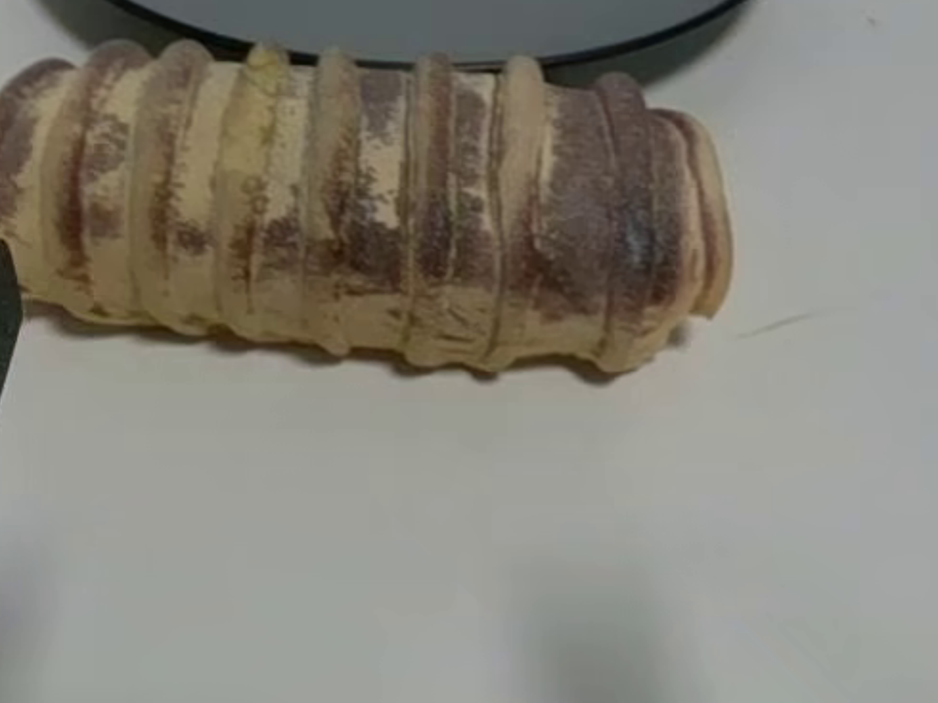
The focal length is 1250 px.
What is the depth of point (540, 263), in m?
0.236
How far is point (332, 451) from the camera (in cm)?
23.9
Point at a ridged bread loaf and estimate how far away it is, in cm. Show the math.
Position in the image: (353, 204)
Edge pixels: (339, 354), (356, 66)
Size in pixels = √((356 − 339)² + (354 − 66)²) = 289 px
True size ≈ 5.8 cm
Distance = focal length × true size / size in pixels = 1250 × 5.8 / 289 = 25.1 cm
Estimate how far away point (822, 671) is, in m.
0.208
